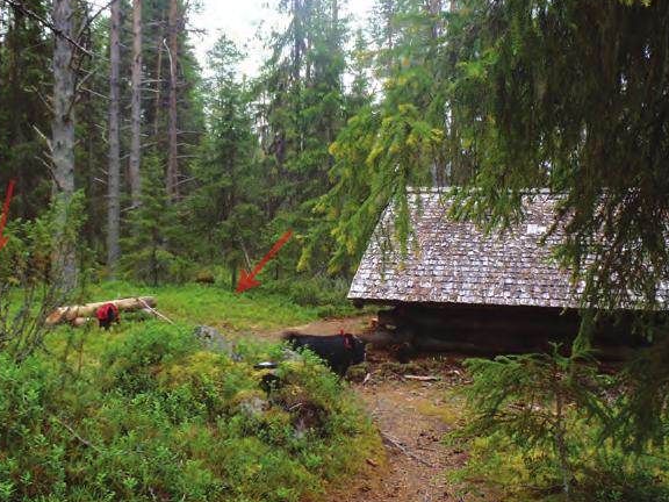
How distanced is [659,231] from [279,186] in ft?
54.8

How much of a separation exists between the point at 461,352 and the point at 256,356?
19.8ft

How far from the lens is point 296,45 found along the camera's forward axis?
67.3 feet

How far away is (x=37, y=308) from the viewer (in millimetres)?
10370

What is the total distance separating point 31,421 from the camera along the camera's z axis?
3.56m

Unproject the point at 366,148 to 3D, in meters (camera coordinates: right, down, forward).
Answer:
(0.24, -0.79, 3.91)

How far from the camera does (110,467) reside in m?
3.58

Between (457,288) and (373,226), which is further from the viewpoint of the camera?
(457,288)

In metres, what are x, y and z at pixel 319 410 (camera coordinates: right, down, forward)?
(-0.18, 1.91, 5.88)

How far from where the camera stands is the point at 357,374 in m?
10.1

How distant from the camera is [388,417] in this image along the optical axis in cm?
785

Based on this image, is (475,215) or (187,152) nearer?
(475,215)

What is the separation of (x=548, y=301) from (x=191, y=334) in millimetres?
7005

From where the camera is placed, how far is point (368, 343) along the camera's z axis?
11601mm

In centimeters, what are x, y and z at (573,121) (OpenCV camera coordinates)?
(173, -94, 380)

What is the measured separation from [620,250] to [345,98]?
16813 millimetres

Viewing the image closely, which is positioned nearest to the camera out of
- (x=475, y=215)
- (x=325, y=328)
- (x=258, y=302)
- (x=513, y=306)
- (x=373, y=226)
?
(x=373, y=226)

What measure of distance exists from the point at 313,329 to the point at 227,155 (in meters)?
8.58

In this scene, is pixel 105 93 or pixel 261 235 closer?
pixel 261 235

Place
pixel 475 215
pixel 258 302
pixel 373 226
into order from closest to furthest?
1. pixel 373 226
2. pixel 475 215
3. pixel 258 302

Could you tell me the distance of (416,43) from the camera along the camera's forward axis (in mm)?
3819

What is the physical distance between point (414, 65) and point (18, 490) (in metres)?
4.19

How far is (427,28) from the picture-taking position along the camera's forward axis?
404 cm
